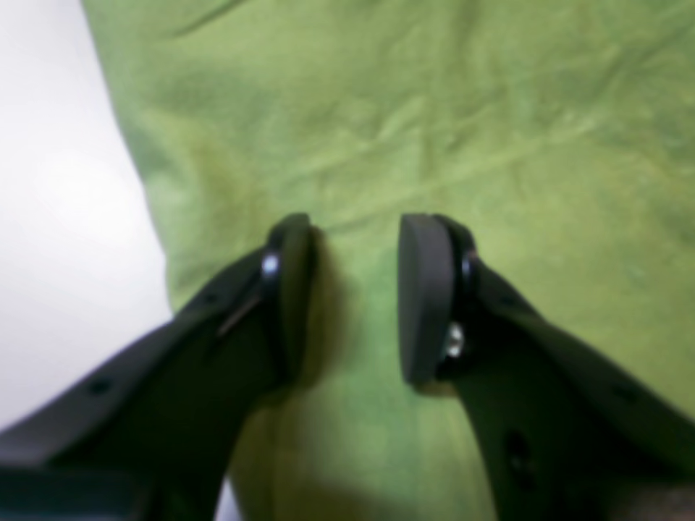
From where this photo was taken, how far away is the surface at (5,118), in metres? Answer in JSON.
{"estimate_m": 0.123}
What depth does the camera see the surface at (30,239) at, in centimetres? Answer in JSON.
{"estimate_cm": 11.9}
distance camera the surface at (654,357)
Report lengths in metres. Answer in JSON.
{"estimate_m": 0.134}
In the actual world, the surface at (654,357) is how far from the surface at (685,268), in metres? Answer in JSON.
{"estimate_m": 0.035}
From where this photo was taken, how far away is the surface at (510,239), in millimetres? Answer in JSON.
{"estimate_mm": 136}
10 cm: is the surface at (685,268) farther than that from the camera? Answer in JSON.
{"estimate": true}
